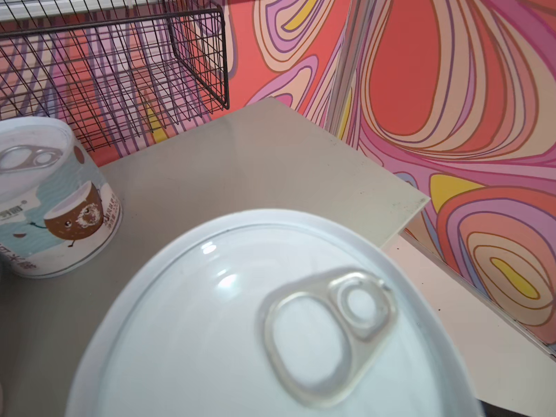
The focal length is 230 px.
Can you tell if the surface at <220, 13> is closer to the camera than the eighth can @ <255, 324>?

nope

How far does the camera sit from the surface at <381, 59>, in centimetres? Answer in a sentence.

Along the camera's viewing axis, the surface at <381, 59> is 52.6 cm out.

Which is further into the scene, the surface at <41, 214> or the surface at <248, 377>? Answer in a sentence.

Given the surface at <41, 214> and the surface at <248, 377>, the farther one from the lens is the surface at <41, 214>.

What distance is there between the eighth can @ <255, 324> and the surface at <41, 214>, in centimetres? Answer in a sentence.

Measured point to point, the eighth can @ <255, 324> and the surface at <41, 214> are 12.7 cm apart.

